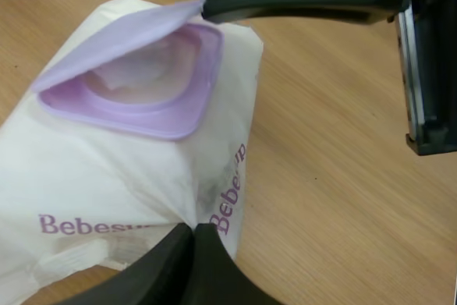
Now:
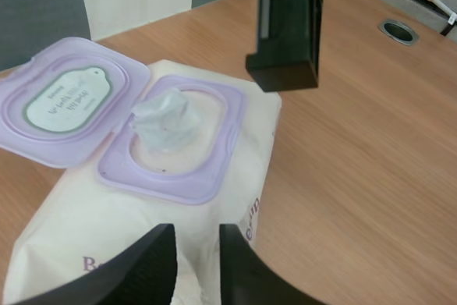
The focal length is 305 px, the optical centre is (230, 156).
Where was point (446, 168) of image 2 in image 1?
hidden
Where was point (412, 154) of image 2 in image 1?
[387, 122]
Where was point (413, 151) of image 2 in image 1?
[388, 119]
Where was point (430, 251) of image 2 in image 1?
[409, 215]
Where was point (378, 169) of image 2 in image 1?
[357, 135]
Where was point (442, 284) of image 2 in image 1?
[422, 246]
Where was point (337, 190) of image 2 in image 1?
[318, 153]
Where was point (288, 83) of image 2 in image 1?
on the gripper
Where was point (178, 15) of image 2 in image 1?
out of view
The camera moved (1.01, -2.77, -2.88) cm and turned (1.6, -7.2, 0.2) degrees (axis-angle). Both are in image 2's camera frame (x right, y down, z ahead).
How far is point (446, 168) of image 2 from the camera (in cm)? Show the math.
Match in image 1: hidden, so can't triangulate
Depth ≈ 34.2 cm
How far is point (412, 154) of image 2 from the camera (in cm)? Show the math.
Match in image 1: (387, 122)
Lens distortion: small
Corrected for the turn = (387, 122) rotated by (-1.6, 7.2, -0.2) degrees = (438, 128)
Parallax in x = 438 - 412 = 26 px
Pixels from centre = 438 - 230 = 208 px
Depth = (focal length · move right - pixels from centre · move ahead) / parallax = (305 · 1.01 - 208 · (-2.88)) / 26 = (308.05 - (-599.04)) / 26 = 907.09 / 26 = 34.9 cm
